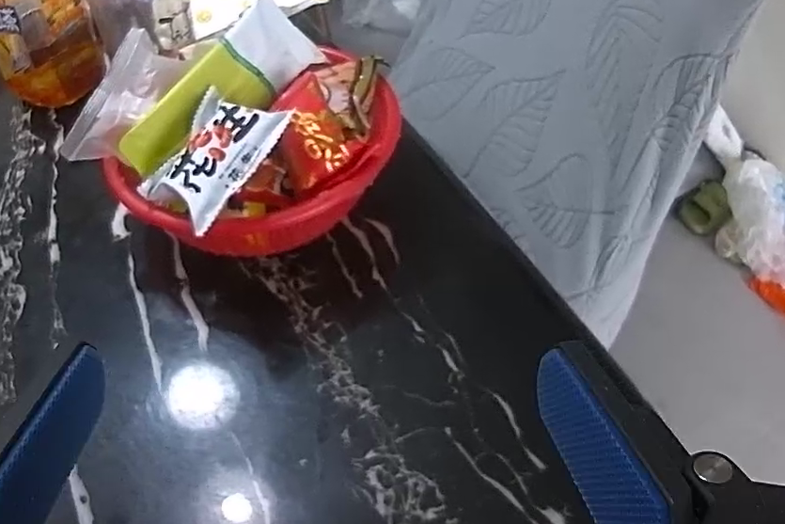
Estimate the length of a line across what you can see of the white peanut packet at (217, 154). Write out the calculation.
True span ≈ 3.7 cm
Opposite edges: (189, 133), (249, 180)
Span in pixels = √((249 - 189)² + (180 - 133)²) = 76 px
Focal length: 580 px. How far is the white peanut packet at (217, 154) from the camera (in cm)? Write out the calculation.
Depth = focal length · true span / span in pixels = 580 · 3.7 / 76 = 28.2 cm
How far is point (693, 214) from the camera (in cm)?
121.4
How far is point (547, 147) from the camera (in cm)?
55.6
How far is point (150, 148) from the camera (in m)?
0.29
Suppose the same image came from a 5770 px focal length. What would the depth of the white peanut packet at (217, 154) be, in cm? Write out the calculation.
Depth = focal length · true span / span in pixels = 5770 · 3.7 / 76 = 280.9 cm
